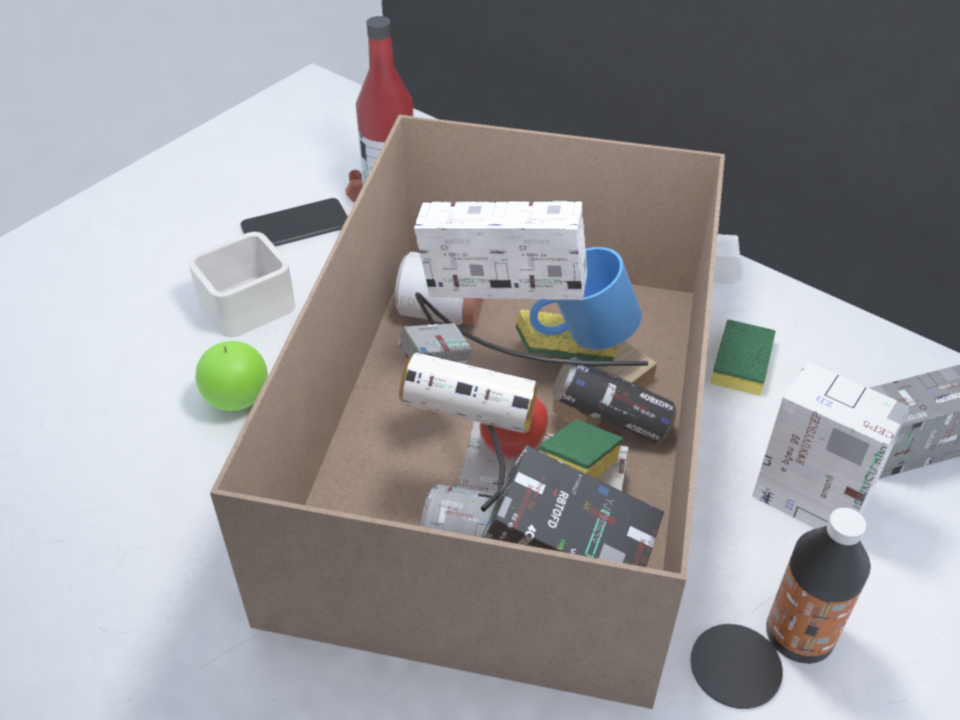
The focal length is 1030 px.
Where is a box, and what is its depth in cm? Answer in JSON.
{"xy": [503, 249], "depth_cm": 110.0}
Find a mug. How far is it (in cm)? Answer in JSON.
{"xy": [600, 310], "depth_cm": 114.2}
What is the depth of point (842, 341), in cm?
131.8
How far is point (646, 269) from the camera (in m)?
1.366
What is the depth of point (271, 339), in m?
1.319
